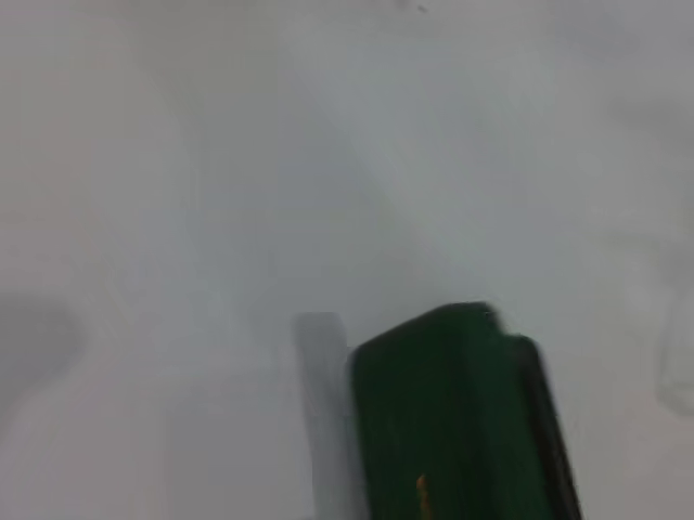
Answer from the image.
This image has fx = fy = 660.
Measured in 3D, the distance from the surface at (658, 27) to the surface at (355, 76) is 18.4 centimetres.
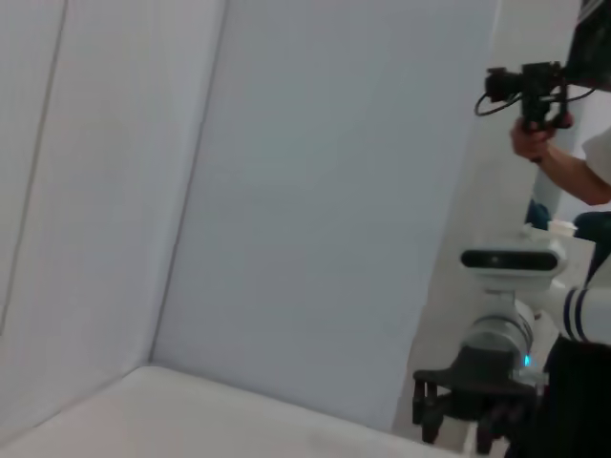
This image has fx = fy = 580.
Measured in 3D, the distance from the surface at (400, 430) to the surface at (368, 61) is 56.3 centimetres.
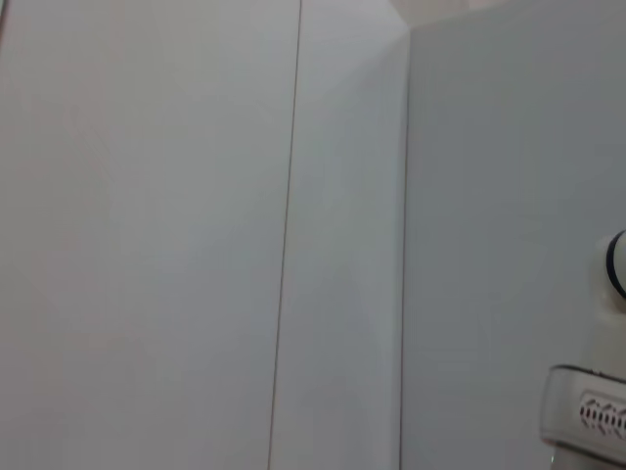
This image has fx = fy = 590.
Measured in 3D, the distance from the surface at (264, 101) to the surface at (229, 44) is 8.1 centimetres.
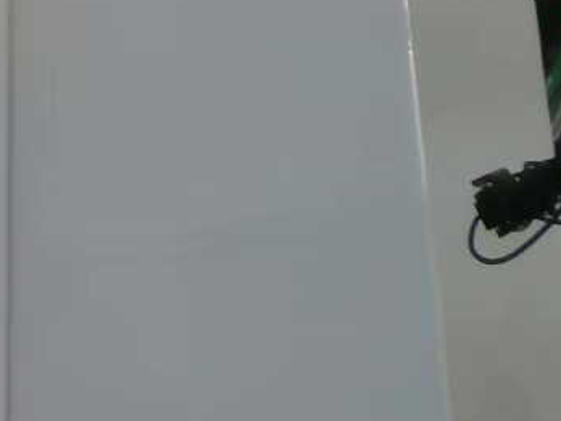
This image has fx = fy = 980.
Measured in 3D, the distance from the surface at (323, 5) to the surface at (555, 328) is 110.0 centimetres.
